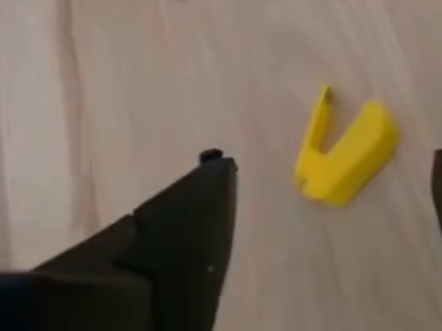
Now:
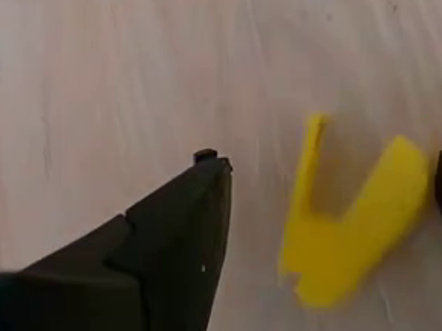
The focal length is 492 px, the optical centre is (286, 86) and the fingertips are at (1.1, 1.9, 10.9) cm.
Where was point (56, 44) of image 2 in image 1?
[140, 71]
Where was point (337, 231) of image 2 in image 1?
[331, 158]
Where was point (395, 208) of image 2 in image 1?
[365, 142]
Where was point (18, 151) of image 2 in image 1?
[113, 145]
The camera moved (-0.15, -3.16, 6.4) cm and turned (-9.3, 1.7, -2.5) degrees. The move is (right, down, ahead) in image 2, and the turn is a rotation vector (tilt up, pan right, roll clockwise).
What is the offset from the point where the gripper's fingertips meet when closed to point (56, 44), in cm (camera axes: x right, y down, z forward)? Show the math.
In image 1: (140, 71)
Lens distortion: small
Corrected for the turn = (140, 71) rotated by (9.3, -1.7, 2.5) degrees = (124, -17)
Shift in x = 124 − 56 = 68 px
Pixels from centre = 124 − 286 = -162 px
Depth = (focal length × move right − pixels from centre × move ahead) / shift = (492 × (-0.15) − (-162) × 6.4) / 68 = (-73.8 − (-1036.8)) / 68 = 963 / 68 = 14.2 cm
Right of the camera = (x − centre x) × depth / focal length = (56 − 286) × 14.2 / 492 = -6.6 cm
Down from the camera = (y − centre y) × depth / focal length = (44 − 86) × 14.2 / 492 = -1.2 cm
Offset = (right, down, depth) − fingertips = (-6.6, -1.2, 14.2) − (1.1, 1.9, 10.9) = (-7.7, -3.1, 3.3) cm
If I closed now, would that point be between the fingertips? no
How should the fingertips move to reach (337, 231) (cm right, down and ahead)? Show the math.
In image 1: (331, 158)
Lens distortion: small
Corrected for the turn = (331, 158) rotated by (9.3, -1.7, 2.5) degrees = (314, 79)
Shift in y = 79 − 231 = -152 px
Pixels from centre = 79 − 86 = -7 px
Depth = (focal length × move down − pixels from centre × move ahead) / shift = (492 × (-3.16) − (-7) × 6.4) / (-152) = (-1554.72 − (-44.8)) / (-152) = -1509.92 / (-152) = 9.9 cm
Right of the camera = (x − centre x) × depth / focal length = (337 − 286) × 9.9 / 492 = 1.0 cm
Down from the camera = (y − centre y) × depth / focal length = (231 − 86) × 9.9 / 492 = 2.9 cm
Offset = (right, down, depth) − fingertips = (1.0, 2.9, 9.9) − (1.1, 1.9, 10.9) = (-0.1, 1.0, -1.0) cm
If I closed now, would that point be between the fingertips? yes
